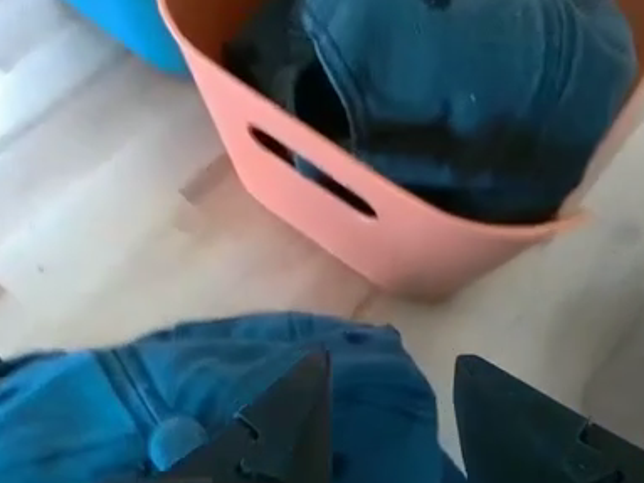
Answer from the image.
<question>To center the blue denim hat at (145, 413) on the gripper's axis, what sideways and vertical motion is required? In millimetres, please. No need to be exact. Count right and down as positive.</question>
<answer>[-77, 44]</answer>
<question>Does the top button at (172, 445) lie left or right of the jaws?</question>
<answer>left</answer>
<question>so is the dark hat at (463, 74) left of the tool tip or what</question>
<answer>no</answer>
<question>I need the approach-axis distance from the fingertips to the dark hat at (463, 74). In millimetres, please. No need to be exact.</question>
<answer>97</answer>
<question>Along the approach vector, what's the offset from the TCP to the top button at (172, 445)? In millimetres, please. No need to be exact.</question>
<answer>44</answer>
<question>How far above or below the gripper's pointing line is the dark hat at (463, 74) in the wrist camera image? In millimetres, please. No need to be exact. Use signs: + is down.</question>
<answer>-58</answer>
